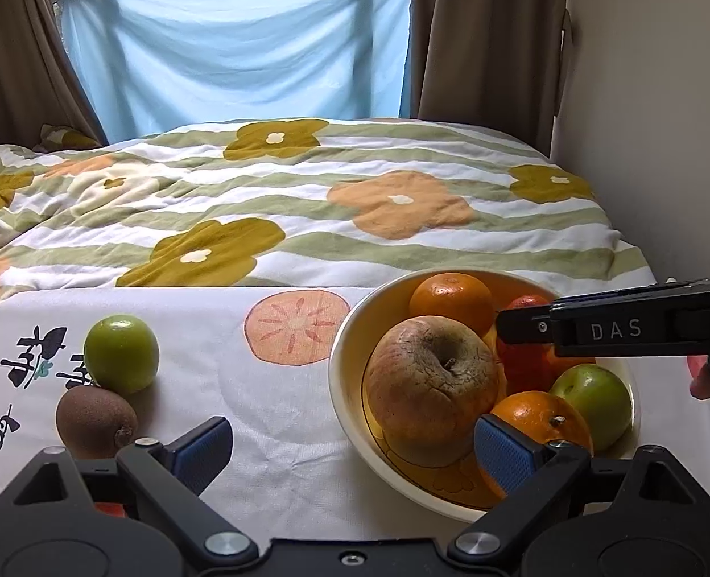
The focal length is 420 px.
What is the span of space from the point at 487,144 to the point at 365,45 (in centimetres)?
63.0

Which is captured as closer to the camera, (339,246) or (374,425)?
(374,425)

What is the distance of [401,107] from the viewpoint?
57.68 inches

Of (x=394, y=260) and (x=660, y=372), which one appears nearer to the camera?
(x=660, y=372)

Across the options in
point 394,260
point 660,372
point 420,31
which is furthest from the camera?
point 420,31

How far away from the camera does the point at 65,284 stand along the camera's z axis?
2.197 ft

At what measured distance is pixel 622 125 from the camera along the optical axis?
93.1 cm

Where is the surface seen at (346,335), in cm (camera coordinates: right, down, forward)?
(-0.6, 2.9, 26.5)

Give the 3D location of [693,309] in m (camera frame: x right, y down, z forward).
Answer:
(0.109, 0.004, 0.104)

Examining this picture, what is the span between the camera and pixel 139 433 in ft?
0.786

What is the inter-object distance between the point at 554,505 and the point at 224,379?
0.805 ft

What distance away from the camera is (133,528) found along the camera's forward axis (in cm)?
5.7

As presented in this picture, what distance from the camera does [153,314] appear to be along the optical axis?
328 millimetres

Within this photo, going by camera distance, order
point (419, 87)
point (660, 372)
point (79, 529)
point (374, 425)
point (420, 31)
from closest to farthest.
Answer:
point (79, 529), point (374, 425), point (660, 372), point (420, 31), point (419, 87)

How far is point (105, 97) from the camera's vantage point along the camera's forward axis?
135.0 centimetres

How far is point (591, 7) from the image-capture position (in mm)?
927

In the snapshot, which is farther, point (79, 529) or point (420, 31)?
point (420, 31)

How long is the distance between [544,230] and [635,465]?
77.5 centimetres

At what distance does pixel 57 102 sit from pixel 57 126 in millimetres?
106

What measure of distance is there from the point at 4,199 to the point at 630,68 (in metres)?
1.729

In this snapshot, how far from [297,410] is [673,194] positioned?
98.4 cm

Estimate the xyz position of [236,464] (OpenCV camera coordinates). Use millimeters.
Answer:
(-70, 102, 228)

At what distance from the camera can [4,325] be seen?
313 mm
